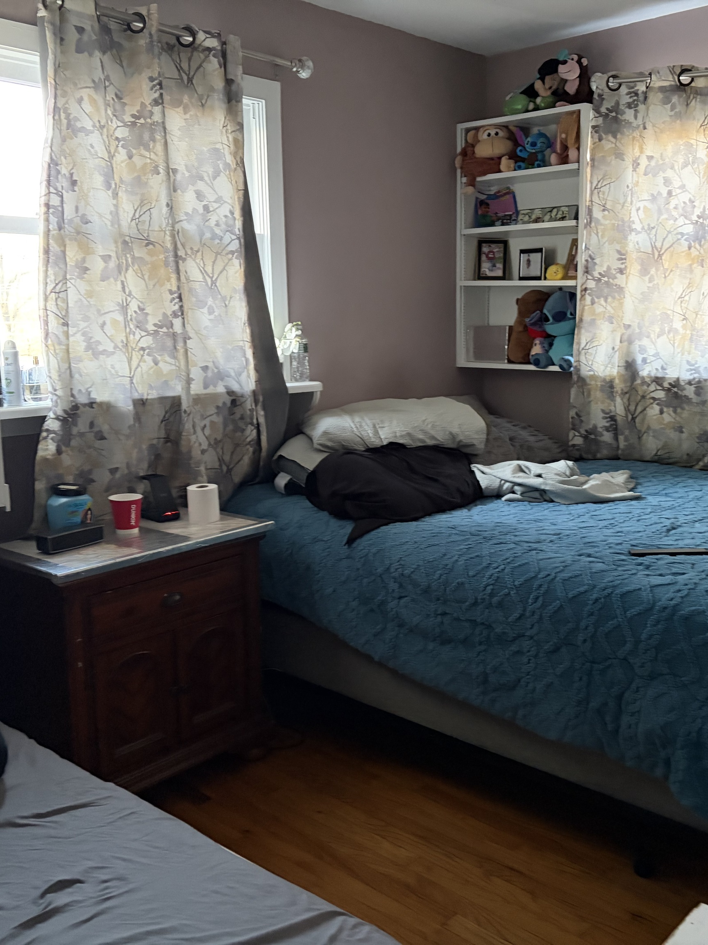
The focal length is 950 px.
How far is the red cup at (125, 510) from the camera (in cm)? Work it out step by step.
Opposite edges: (129, 493), (129, 533)
Real size: about 11.3 cm
Apparent size = 533 - 493 = 40 px
Distance = focal length * real size / apparent size = 950 * 11.3 / 40 = 268.4 cm
